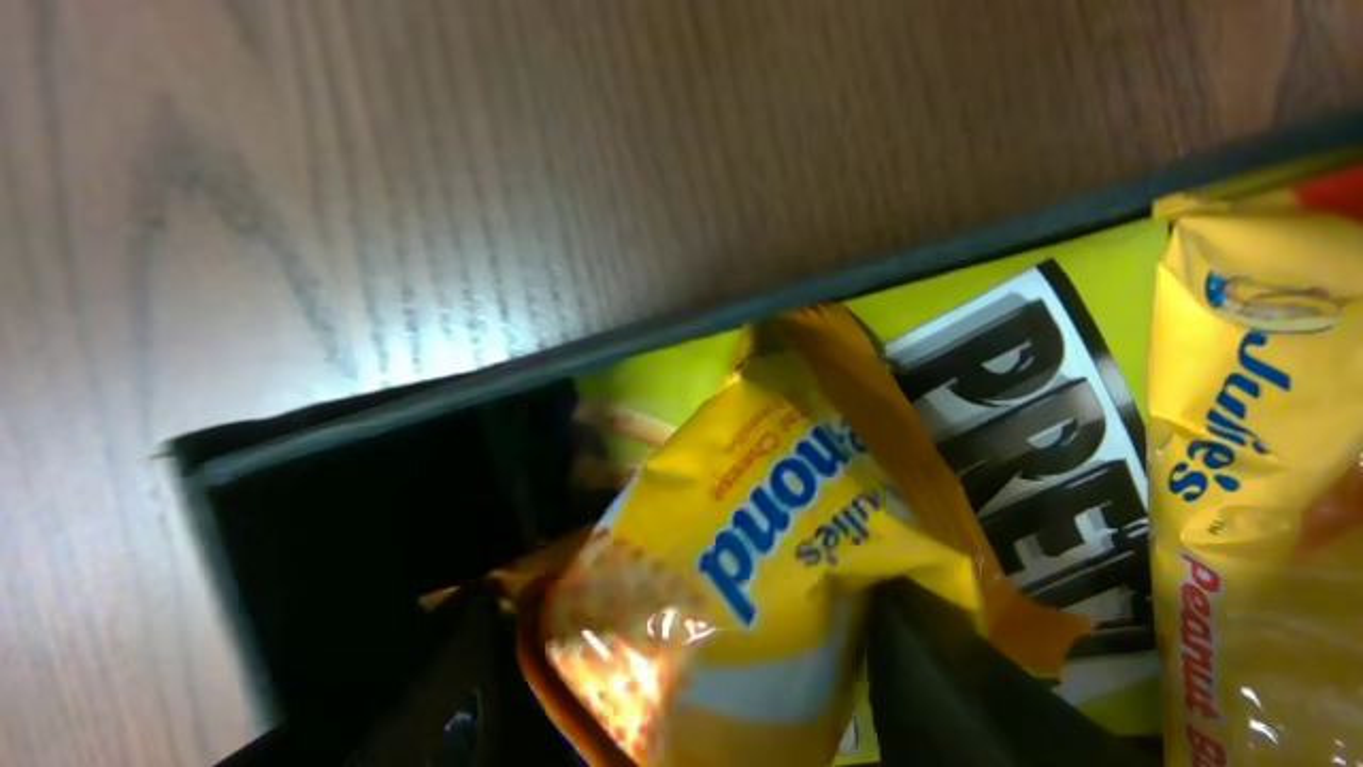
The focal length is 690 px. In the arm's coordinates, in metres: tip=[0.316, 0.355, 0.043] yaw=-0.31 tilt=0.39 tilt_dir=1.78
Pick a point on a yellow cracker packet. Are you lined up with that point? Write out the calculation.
Yellow cracker packet: at (725, 542)
Where the gripper would land: (673, 634)
Error right in the image ≈ 0.008 m
Error up in the image ≈ 0.016 m
Image right, in the arm's axes = (cos(yaw), sin(yaw)) = (cos(-0.31), sin(-0.31)) = (0.952, -0.305)
Image up, in the arm's axes = (-sin(yaw), cos(yaw)) = (0.305, 0.952)
Move = error right · image right + error up · image up = 0.008 · (0.952, -0.305) + 0.016 · (0.305, 0.952) = (0.012, 0.013) m
New position = tip + move = (0.316, 0.355) + (0.012, 0.013) = (0.328, 0.368) m
Distance to move = √(0.012² + 0.013²) = 0.018 m
Lined up (within 0.02 m)? 0.018 < 0.02, so yes
